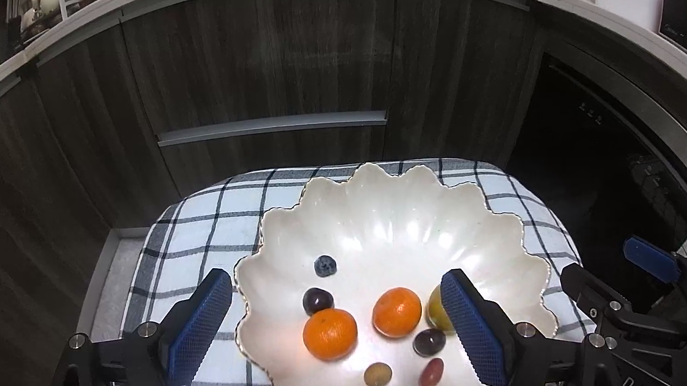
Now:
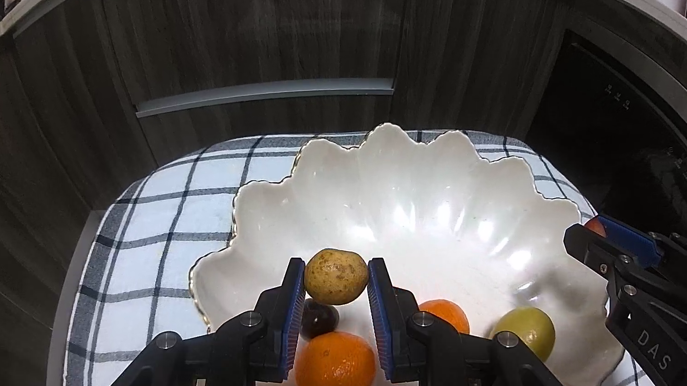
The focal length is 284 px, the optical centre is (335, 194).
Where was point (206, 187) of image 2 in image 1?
[233, 211]
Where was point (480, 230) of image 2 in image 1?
[440, 239]
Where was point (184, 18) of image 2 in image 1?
[200, 59]
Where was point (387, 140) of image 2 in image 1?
[369, 175]
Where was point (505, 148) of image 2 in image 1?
[475, 172]
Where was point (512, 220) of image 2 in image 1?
[468, 233]
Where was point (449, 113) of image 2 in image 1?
[438, 137]
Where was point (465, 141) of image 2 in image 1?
[431, 173]
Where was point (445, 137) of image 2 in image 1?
[414, 171]
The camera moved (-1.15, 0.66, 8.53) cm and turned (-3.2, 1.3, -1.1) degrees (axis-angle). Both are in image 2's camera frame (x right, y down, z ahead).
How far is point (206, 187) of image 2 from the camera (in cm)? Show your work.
In image 1: (233, 211)
Lens distortion: too large to triangulate
Depth ≈ 26.6 cm
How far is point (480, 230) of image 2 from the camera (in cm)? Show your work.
In image 1: (440, 239)
Lens distortion: too large to triangulate
Depth ≈ 22.2 cm
